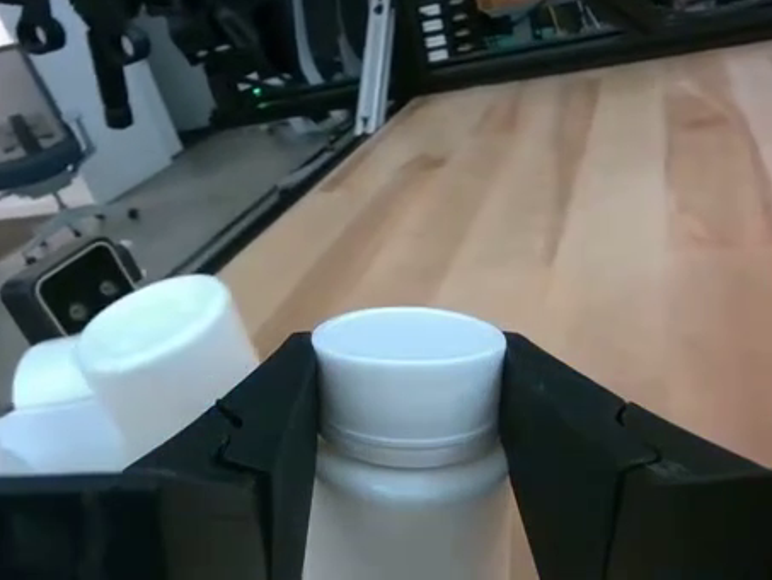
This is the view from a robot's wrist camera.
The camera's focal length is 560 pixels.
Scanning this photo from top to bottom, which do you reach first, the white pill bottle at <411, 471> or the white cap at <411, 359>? the white cap
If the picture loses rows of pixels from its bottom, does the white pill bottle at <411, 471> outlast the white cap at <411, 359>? no
